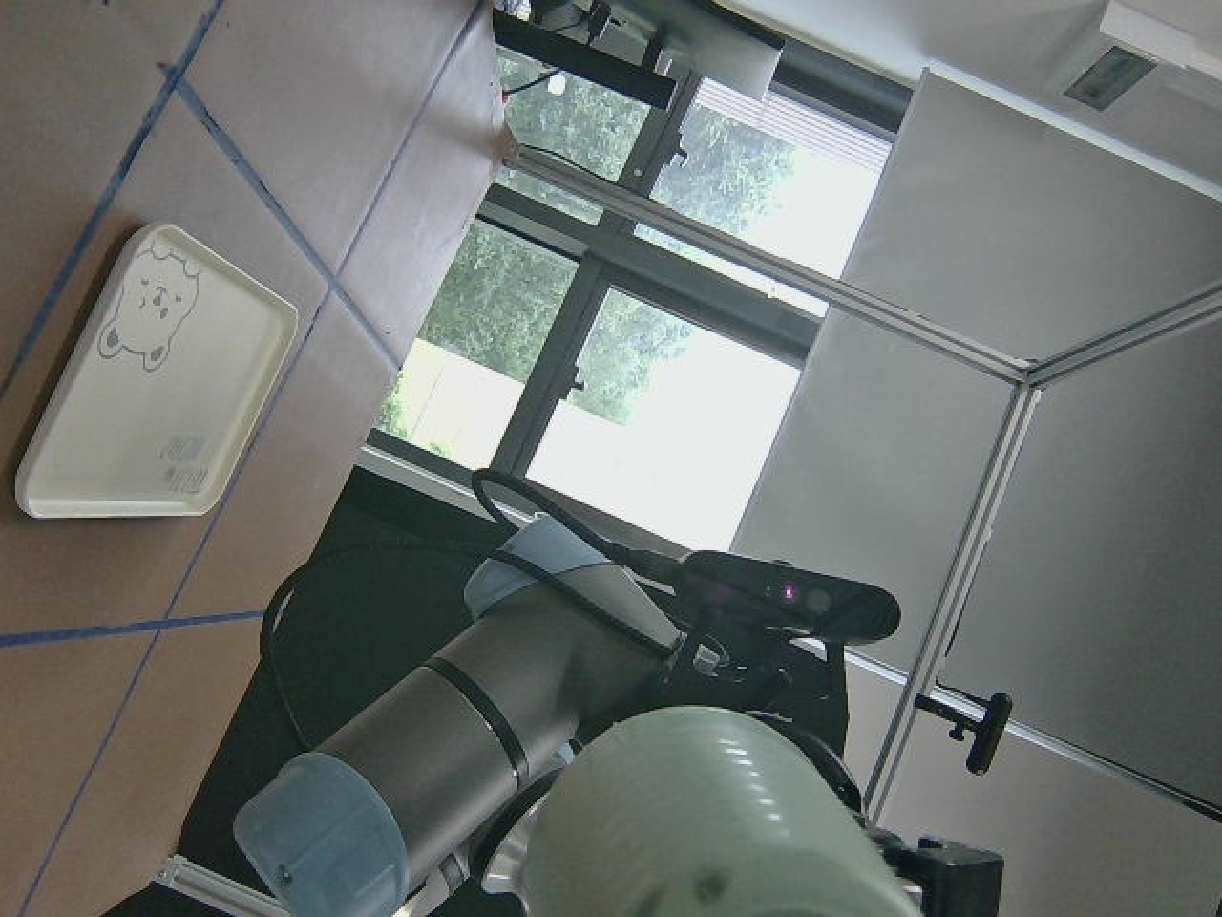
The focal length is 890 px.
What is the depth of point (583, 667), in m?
0.426
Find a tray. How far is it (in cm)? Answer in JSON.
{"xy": [146, 425], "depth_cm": 71.5}
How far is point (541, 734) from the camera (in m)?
0.406
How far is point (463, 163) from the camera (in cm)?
124.6
